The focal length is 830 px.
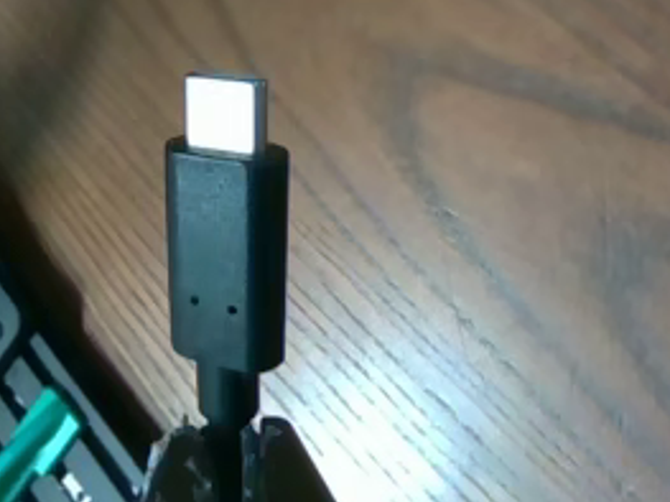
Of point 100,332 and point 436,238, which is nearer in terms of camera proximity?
point 436,238

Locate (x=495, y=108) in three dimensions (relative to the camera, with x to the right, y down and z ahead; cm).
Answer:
(5.1, -4.7, 28.0)

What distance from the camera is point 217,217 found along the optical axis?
0.092 metres

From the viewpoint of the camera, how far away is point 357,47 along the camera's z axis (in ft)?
0.988

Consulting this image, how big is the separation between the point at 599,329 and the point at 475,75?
0.296 ft

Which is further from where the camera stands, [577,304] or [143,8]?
[143,8]

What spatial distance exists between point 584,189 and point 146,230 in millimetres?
166

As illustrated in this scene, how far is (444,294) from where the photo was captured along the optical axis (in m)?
0.282

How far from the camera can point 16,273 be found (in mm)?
357

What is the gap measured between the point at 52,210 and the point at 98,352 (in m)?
0.068

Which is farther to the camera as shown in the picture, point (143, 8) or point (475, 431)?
point (143, 8)

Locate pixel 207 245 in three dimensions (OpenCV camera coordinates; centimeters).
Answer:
(-1.5, -0.1, 9.4)

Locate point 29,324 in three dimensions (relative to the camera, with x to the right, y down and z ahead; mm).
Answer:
(-124, 30, 323)

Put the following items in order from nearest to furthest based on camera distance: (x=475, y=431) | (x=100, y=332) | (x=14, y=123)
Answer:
(x=475, y=431)
(x=100, y=332)
(x=14, y=123)

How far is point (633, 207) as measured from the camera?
10.32 inches

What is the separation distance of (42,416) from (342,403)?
11.6 centimetres

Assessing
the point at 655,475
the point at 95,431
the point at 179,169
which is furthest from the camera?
the point at 95,431

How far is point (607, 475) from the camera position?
0.853 feet

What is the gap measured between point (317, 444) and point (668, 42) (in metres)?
0.172

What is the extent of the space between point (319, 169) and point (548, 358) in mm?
100

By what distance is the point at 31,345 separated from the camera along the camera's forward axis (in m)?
0.327

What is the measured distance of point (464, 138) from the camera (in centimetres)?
28.4

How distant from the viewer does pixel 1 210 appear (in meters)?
0.366
